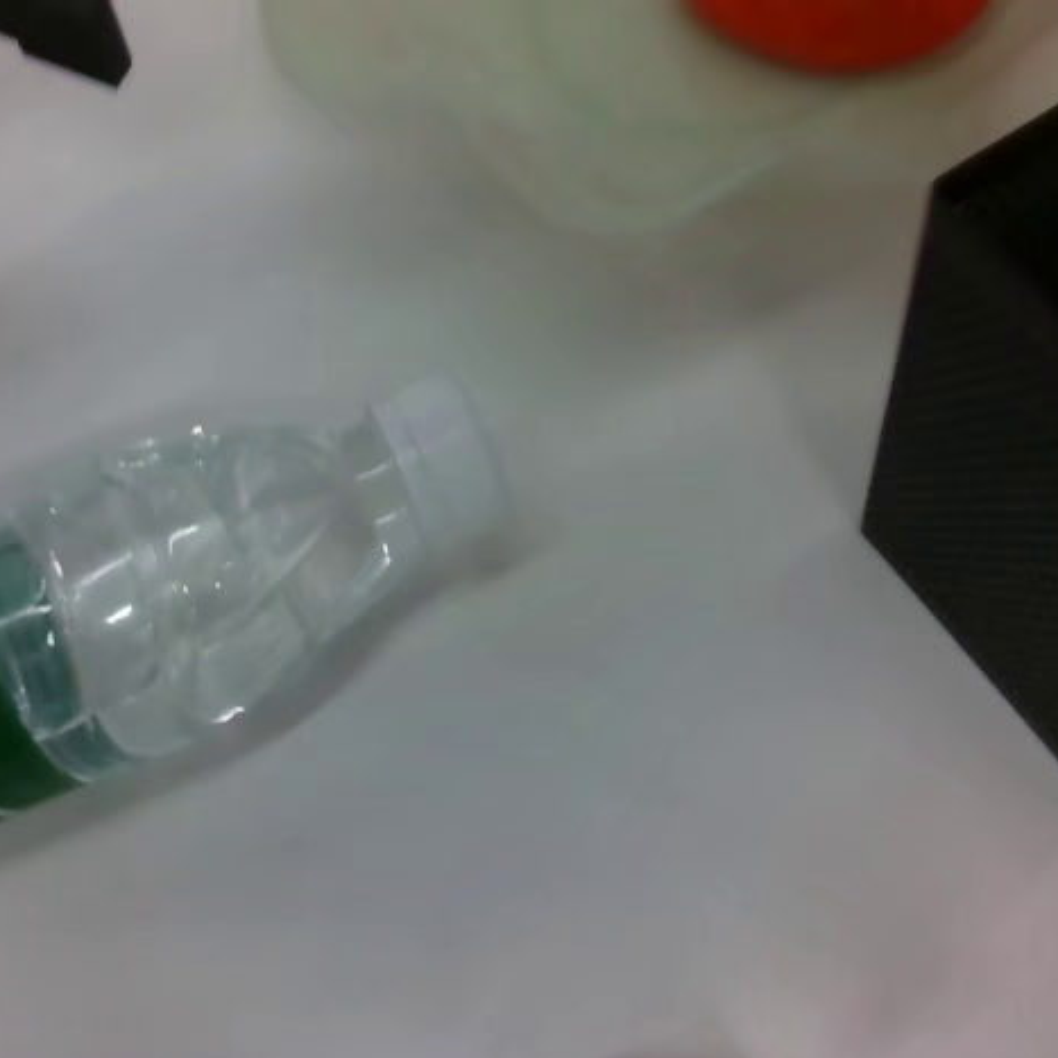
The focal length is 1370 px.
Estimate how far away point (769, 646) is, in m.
0.272
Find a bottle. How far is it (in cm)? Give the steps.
Location: (96, 617)
Endpoints: (19, 480), (127, 764)
Size in pixels = sqrt((127 - 19)^2 + (764 - 480)^2) = 304 px
Actual size ≈ 5.7 cm
Distance = focal length * actual size / size in pixels = 1370 * 5.7 / 304 = 25.7 cm
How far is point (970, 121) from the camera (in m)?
0.313
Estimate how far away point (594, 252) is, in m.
0.320
